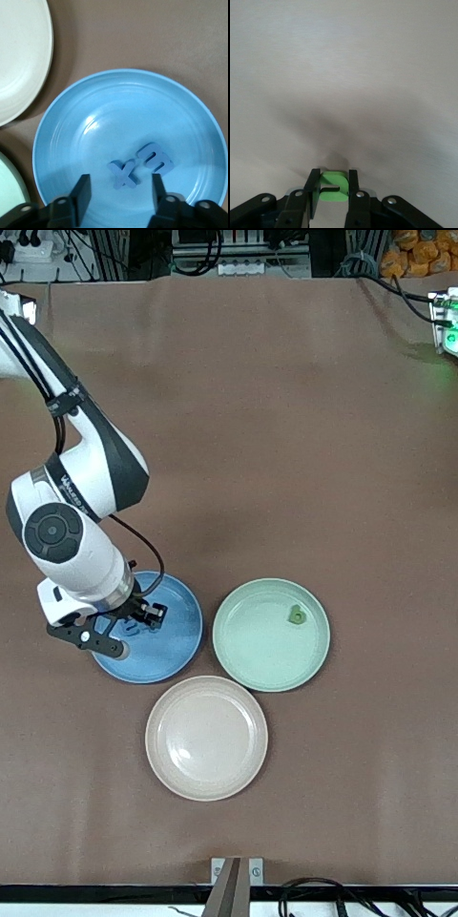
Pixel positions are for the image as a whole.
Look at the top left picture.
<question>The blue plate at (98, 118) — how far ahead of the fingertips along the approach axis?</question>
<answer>Approx. 1.5 inches.</answer>
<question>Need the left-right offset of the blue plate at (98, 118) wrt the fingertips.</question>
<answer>Left 1.0 inches.</answer>
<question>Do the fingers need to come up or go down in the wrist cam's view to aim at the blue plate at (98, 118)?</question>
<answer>Up.</answer>
